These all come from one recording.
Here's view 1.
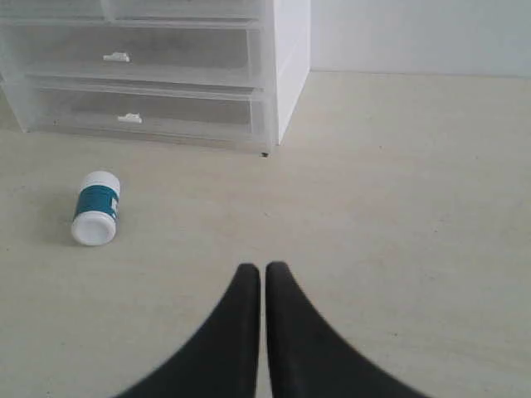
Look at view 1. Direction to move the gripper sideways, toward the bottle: left.
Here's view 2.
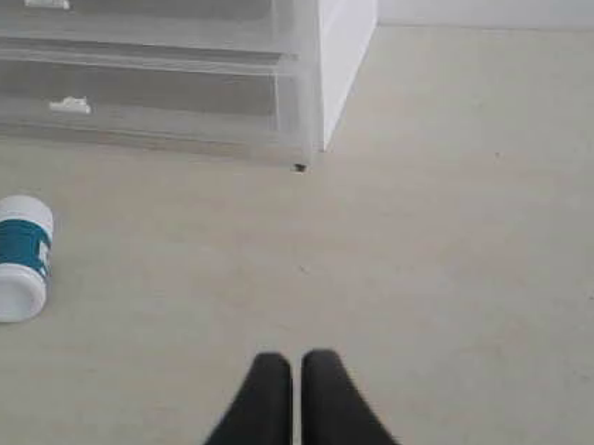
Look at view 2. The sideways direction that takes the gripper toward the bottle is left.
